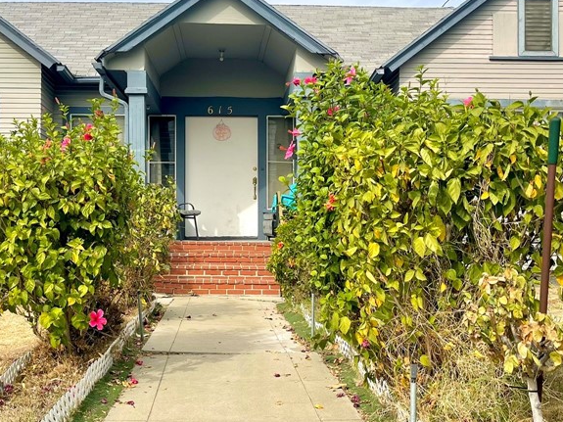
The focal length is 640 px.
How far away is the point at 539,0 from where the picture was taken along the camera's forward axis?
12.2 metres

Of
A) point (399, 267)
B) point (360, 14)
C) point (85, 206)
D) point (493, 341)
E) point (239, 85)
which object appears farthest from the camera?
point (360, 14)

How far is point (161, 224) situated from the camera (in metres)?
8.61

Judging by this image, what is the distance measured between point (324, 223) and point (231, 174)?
26.0ft

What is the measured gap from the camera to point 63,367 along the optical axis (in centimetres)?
515

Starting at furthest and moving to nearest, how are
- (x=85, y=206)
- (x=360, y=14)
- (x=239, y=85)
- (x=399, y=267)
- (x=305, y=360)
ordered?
(x=360, y=14), (x=239, y=85), (x=305, y=360), (x=85, y=206), (x=399, y=267)

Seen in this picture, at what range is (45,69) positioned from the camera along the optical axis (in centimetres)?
1159

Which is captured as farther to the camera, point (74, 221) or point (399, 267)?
point (74, 221)

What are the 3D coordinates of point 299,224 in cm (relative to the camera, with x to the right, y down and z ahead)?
(17, 14, 643)

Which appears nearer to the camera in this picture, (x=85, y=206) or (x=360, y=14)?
(x=85, y=206)

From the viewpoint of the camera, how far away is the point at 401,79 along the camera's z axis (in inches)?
474

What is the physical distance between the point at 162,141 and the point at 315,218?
8109 millimetres

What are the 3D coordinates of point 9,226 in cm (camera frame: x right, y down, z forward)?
(-209, 12, 484)

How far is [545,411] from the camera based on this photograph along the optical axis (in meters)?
4.65

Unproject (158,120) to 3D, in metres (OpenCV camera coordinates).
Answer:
(-2.57, -1.87, 13.24)

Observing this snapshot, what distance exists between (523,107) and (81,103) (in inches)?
416

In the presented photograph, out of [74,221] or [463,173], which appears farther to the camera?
[74,221]

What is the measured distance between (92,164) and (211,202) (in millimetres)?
8296

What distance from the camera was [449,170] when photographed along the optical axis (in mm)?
3427

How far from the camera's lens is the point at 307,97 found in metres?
6.03

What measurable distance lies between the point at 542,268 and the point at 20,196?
3.70m

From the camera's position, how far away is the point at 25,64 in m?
11.4

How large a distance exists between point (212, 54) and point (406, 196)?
9933 millimetres
